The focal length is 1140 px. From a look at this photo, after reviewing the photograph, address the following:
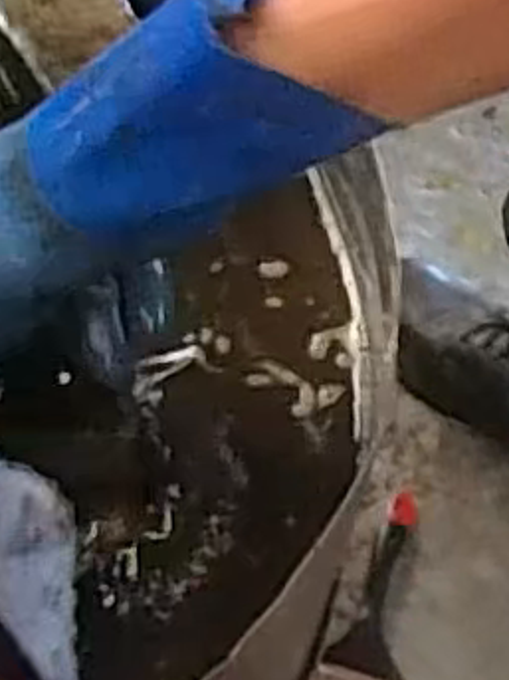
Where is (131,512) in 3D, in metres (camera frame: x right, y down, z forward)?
(-0.053, 0.075, 0.519)

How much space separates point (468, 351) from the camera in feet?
2.874

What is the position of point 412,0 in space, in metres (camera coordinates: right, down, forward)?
(0.051, -0.109, 0.354)

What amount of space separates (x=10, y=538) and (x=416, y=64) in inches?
7.54

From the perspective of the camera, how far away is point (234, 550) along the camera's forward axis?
1.661 feet

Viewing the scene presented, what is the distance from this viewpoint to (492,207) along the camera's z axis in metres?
1.010

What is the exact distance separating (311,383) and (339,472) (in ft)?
0.155

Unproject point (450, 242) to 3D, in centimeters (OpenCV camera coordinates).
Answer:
(17.9, -8.8, 102.5)

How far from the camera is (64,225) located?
16.10 inches

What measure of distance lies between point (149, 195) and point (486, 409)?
0.546m

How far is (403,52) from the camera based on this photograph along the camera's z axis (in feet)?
1.184

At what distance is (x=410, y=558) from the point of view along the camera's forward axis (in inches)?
32.75

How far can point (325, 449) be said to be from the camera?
539mm

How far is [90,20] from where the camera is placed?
58.5cm

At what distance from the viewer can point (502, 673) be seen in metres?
0.793
